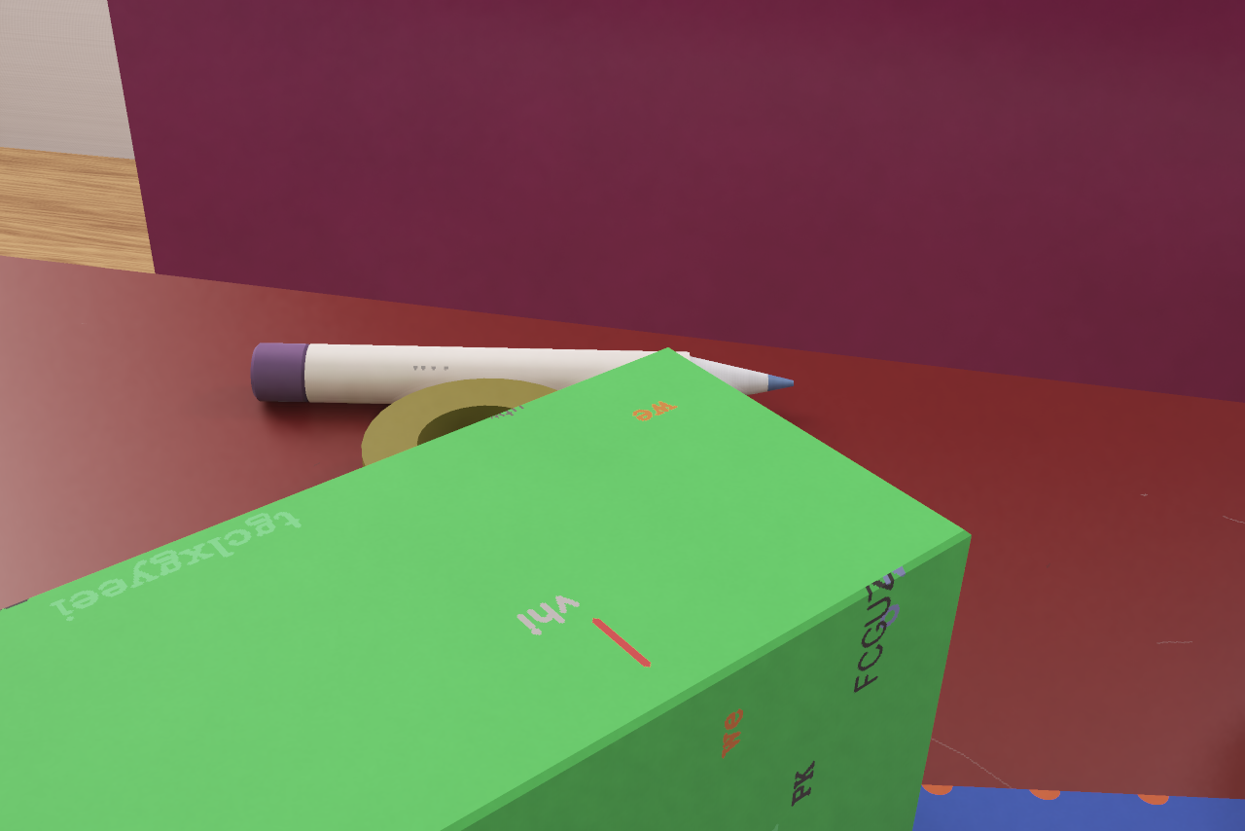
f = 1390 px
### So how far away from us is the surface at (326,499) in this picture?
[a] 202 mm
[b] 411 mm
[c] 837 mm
a

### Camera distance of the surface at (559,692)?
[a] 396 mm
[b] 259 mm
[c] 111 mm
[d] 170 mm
d

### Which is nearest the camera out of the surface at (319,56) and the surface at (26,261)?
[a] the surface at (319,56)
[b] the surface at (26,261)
b

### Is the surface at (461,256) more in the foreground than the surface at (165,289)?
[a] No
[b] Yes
a

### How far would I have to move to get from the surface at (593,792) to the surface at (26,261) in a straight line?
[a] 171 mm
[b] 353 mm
b

